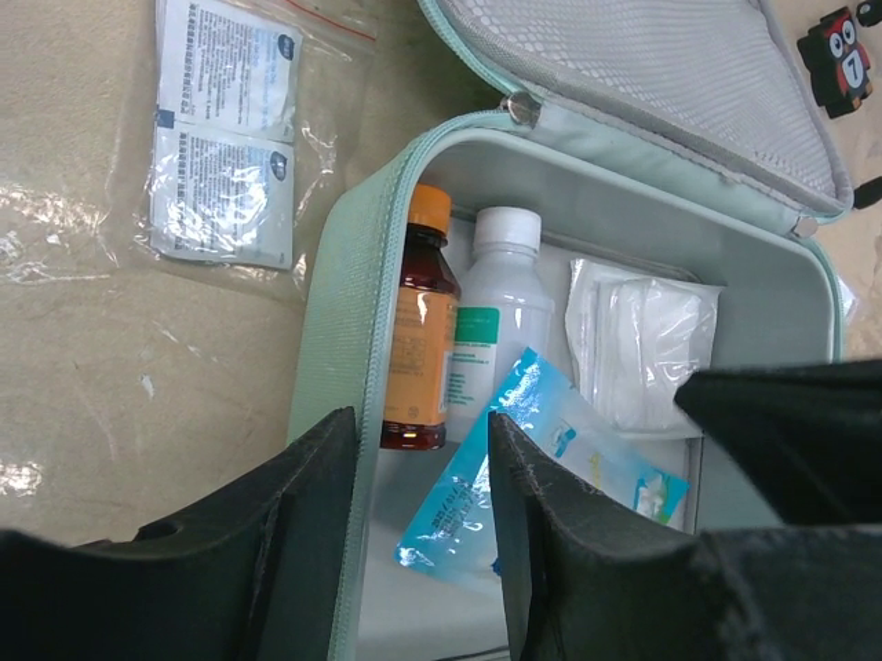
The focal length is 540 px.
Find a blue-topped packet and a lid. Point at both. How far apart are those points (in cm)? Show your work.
Blue-topped packet: at (448, 543), depth ≈ 20.2 cm
Lid: at (430, 203), depth ≈ 20.4 cm
Offset across the image ≈ 12.9 cm
Depth offset = 20.4 − 20.2 = 0.2 cm
Straight-line distance = √(offset across the image² + depth offset²) = √(12.9² + 0.2²) = 12.9 cm
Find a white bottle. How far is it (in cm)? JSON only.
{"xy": [506, 310], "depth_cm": 21.4}
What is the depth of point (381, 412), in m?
0.154
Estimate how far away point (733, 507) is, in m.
0.306
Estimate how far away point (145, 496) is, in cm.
19.4
